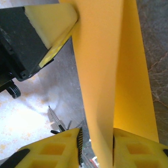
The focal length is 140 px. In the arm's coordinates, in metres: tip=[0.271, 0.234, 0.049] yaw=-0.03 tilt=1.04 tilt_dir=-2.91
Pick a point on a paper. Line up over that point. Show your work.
Paper: at (101, 70)
Where the gripper would land: (130, 115)
Error right in the picture ≈ -0.038 m
Error up in the picture ≈ 0.022 m
Picture right, in the arm's axes = (cos(yaw), sin(yaw)) = (cos(-0.03), sin(-0.03)) = (1.000, -0.030)
Picture up, in the arm's axes = (-sin(yaw), cos(yaw)) = (0.030, 1.000)
Move = error right × picture right + error up × picture up = -0.038 × (1.000, -0.030) + 0.022 × (0.030, 1.000) = (-0.037, 0.023) m
New position = tip + move = (0.271, 0.234) + (-0.037, 0.023) = (0.234, 0.257) m
Length of the move = √((-0.037)² + 0.023²) = 0.044 m
Lined up before moving (within 0.02 m)? 0.044 ≥ 0.02, so no
